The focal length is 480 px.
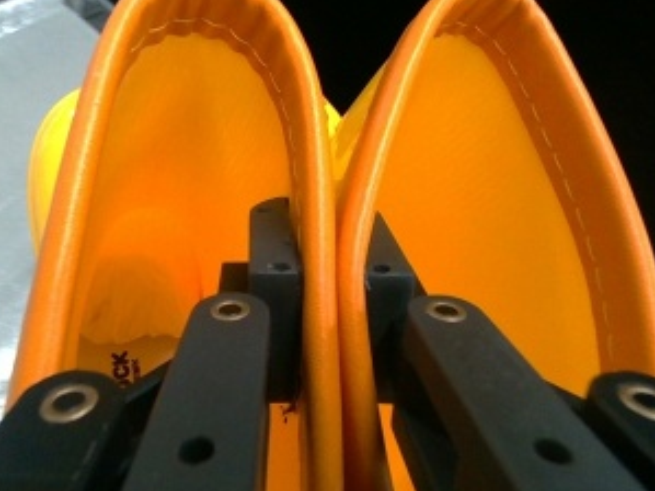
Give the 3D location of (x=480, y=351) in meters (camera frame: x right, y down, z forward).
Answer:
(0.021, 0.015, 0.069)

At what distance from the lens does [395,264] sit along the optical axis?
0.091m

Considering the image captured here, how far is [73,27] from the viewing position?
55.0 centimetres

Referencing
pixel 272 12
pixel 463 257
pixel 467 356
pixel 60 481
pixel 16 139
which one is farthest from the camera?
pixel 16 139

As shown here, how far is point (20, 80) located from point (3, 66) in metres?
0.023

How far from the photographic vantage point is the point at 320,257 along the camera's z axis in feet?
0.287

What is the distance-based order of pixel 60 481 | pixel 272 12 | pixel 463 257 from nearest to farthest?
pixel 60 481, pixel 272 12, pixel 463 257

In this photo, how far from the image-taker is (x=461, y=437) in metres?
0.060

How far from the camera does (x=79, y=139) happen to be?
8.6 centimetres

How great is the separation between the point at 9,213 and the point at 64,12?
0.938 feet

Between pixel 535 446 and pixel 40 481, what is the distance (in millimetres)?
53

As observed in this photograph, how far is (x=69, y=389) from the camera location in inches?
2.30

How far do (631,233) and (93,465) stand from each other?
0.168 m

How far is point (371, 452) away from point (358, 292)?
0.088ft

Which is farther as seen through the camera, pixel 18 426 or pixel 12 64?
pixel 12 64

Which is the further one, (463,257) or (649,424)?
(463,257)

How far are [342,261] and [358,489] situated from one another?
0.039 meters

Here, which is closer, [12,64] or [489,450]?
[489,450]

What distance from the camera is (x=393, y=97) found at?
4.04 inches

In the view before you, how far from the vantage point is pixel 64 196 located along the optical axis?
8.2 cm

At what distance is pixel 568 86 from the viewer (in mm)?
174

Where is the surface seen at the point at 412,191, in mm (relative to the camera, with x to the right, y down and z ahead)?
(32, -21, 189)

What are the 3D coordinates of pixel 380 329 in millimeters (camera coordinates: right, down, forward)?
(9, 15, 89)
